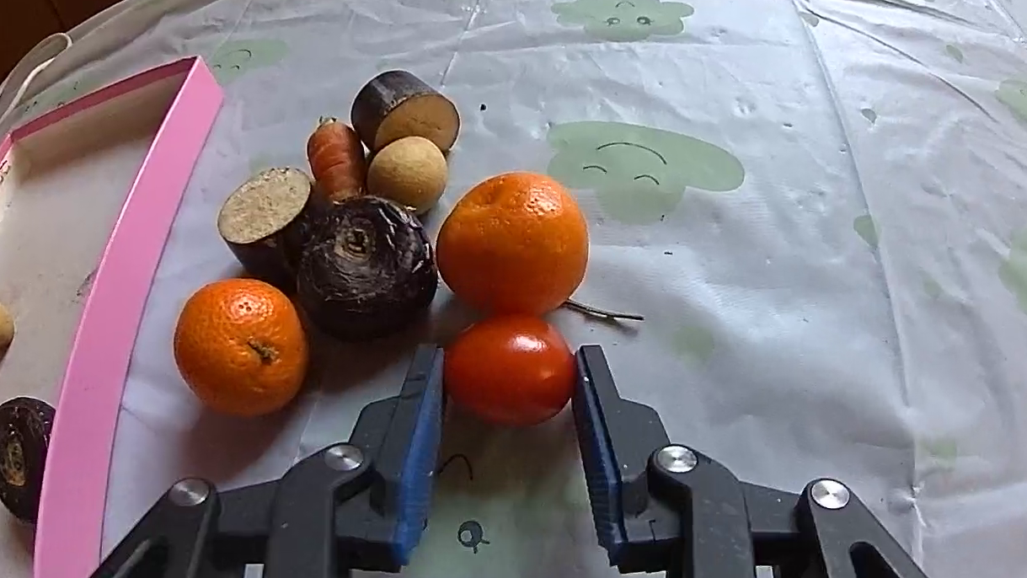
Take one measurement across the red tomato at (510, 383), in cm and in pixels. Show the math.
Actual span ≈ 2.6 cm
Opposite edges: (510, 315), (510, 425)
Span in pixels = 425 - 315 = 110 px
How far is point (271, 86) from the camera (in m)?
0.24
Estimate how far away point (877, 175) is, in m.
0.15
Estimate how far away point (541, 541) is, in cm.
10.5
